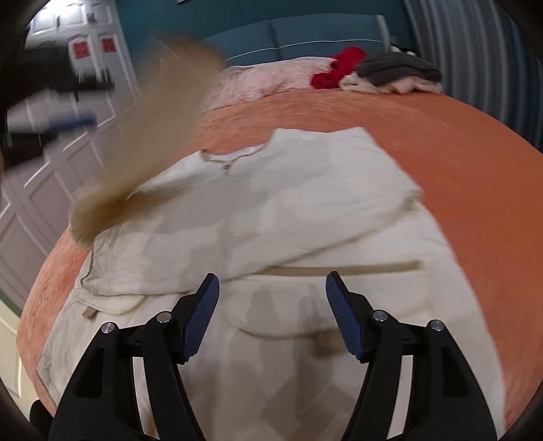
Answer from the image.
need distance point x=398, y=295 to point x=306, y=190
Answer in cm. Digits only. 18.1
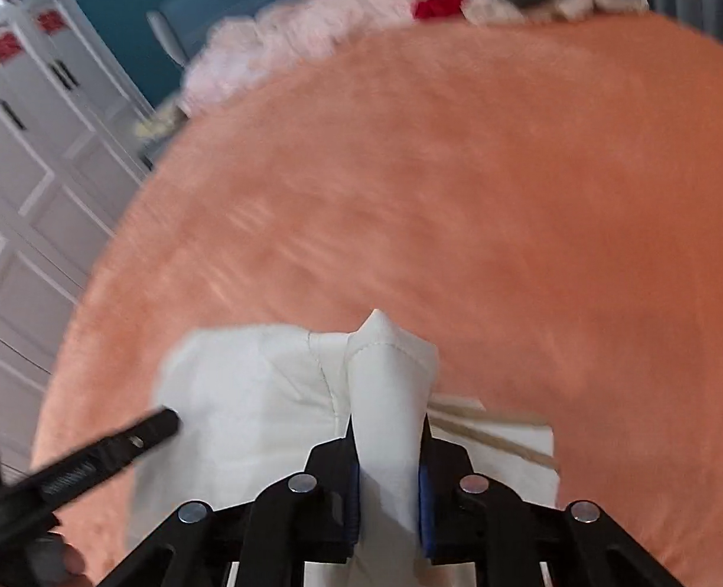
need distance point x=389, y=20 to point x=480, y=296
Answer in cm. Digits only. 117.5
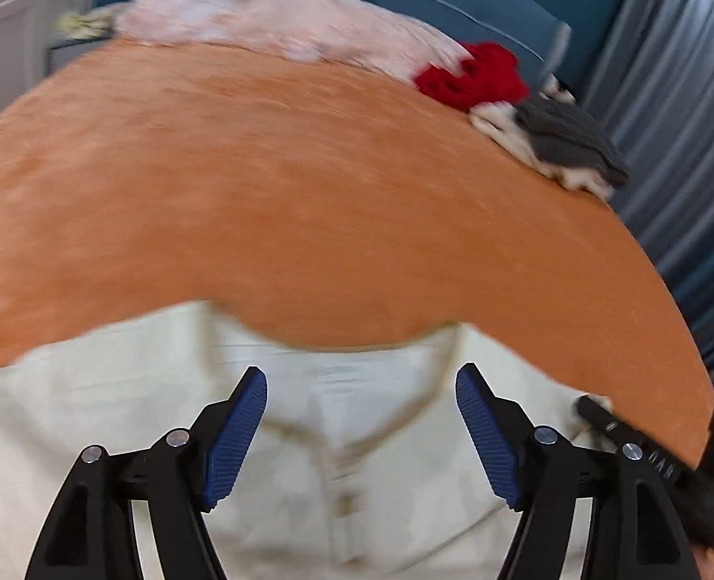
need distance point x=241, y=238 to point x=240, y=421
Answer in cm. Digits only. 20.1
